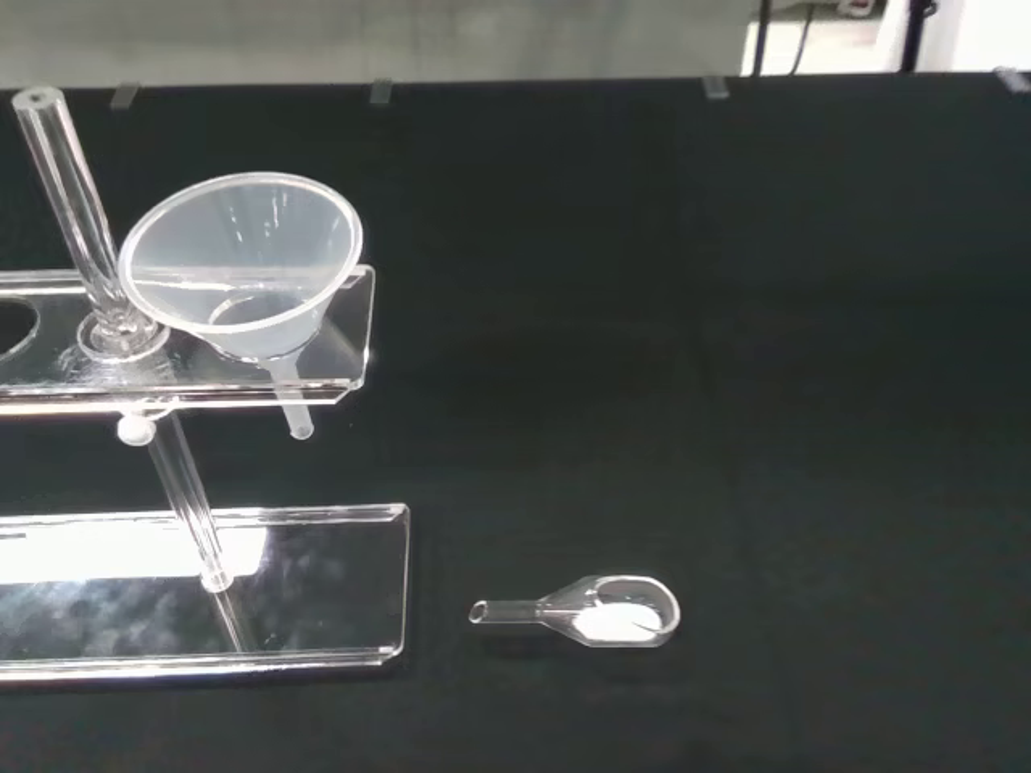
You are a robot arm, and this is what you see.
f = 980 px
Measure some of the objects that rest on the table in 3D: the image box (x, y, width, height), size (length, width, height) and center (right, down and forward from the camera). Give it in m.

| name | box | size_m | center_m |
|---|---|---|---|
| clear glass scoop | [469, 575, 211, 72] | [0.106, 0.030, 0.020] | [0.031, 0.117, 0.505] |

